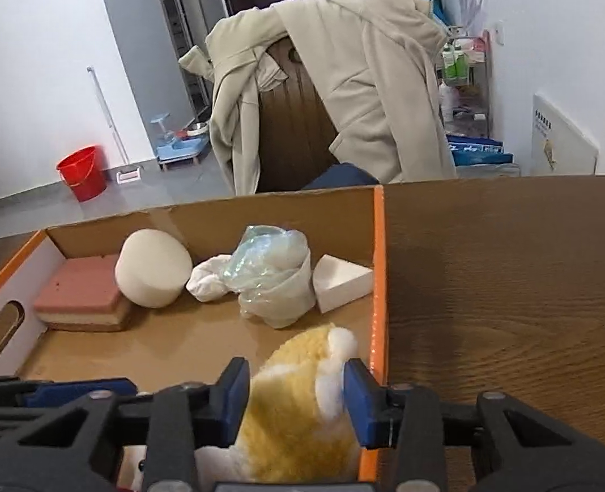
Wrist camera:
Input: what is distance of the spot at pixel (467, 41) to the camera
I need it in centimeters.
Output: 149.4cm.
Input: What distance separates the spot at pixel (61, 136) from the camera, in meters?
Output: 2.585m.
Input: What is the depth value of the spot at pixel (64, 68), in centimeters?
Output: 227.5cm.
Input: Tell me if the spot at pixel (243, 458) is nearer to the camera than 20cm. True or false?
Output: True.
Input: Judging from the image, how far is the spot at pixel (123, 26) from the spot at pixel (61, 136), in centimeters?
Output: 91.0cm.
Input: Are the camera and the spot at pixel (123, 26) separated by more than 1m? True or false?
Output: True.
